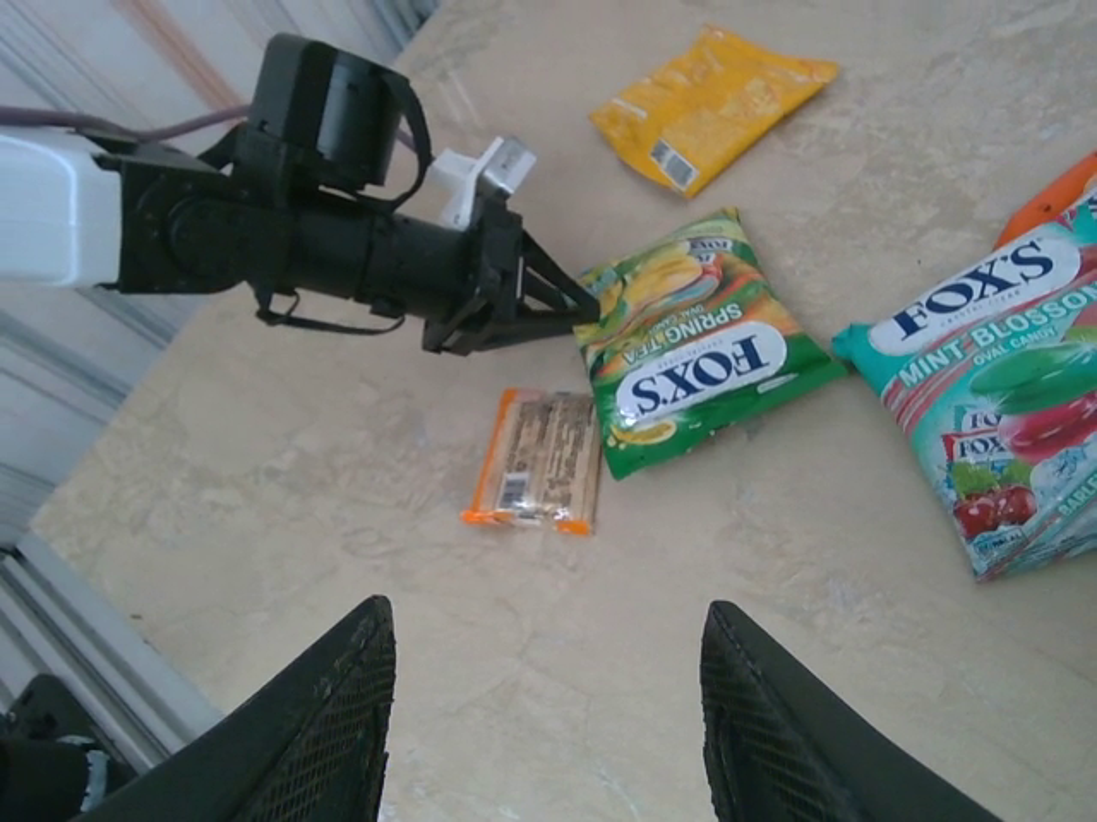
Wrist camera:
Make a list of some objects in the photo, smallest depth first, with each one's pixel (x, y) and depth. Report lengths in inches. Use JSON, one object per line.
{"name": "teal candy bag", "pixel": [989, 375], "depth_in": 12.3}
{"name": "green candy bag", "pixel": [689, 341], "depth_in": 15.4}
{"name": "clear orange biscuit packet", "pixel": [540, 466], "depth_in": 16.0}
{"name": "yellow snack packet", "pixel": [681, 125], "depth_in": 19.8}

